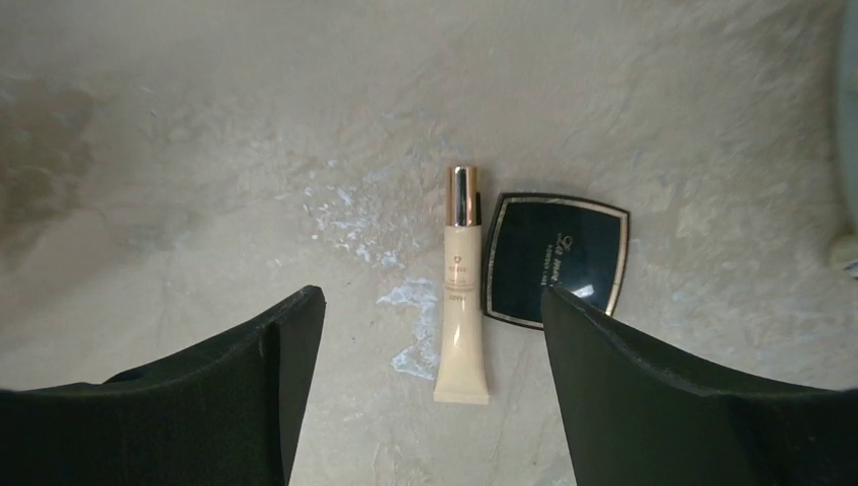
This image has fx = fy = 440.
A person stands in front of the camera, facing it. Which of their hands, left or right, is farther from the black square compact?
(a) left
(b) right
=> (b)
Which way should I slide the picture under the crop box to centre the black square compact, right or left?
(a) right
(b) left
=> (b)
